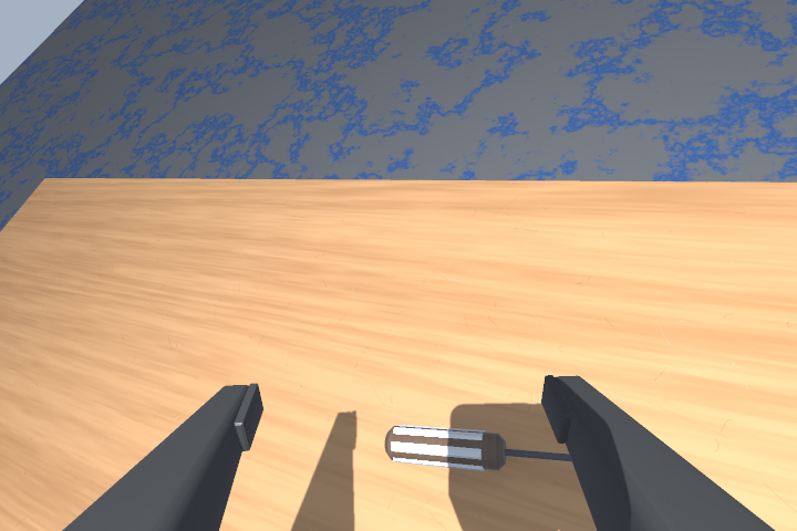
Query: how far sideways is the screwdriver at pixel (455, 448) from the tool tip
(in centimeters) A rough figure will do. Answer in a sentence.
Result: For the fingers to line up with the screwdriver at pixel (455, 448), the hand should shift 3cm right.
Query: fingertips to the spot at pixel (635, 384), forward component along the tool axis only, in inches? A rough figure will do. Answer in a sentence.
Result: Only counting the approach direction, the spot at pixel (635, 384) is forward of the fingertip plane by 3in.
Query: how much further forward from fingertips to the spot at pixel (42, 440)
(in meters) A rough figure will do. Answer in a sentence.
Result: The approach depth from the fingertips to the spot at pixel (42, 440) is about 0.16m.
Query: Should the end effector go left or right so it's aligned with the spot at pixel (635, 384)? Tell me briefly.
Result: The spot at pixel (635, 384) lies to the gripper's right.
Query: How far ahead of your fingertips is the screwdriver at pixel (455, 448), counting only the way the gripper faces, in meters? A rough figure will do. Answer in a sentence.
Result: The screwdriver at pixel (455, 448) lies ahead of the gripper tips, along the gripper axis, by 0.06m.
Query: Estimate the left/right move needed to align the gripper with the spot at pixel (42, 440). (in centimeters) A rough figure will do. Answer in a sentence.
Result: Taken left-right from the claw, the spot at pixel (42, 440) is located 28cm left.
